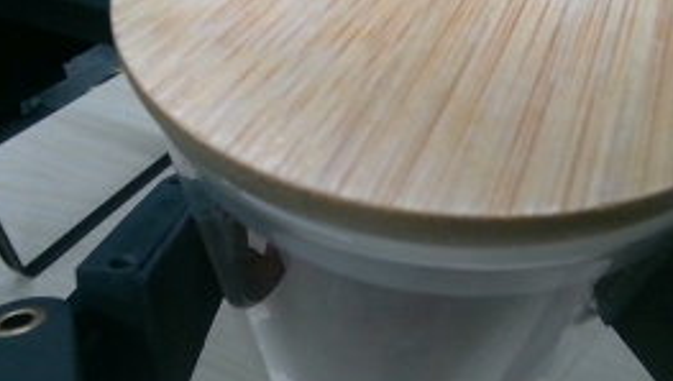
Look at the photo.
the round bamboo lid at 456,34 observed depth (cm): 6
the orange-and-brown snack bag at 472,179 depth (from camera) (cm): Not in frame.
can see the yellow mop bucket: Nope.
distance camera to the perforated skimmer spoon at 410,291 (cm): No perforated skimmer spoon in this image.
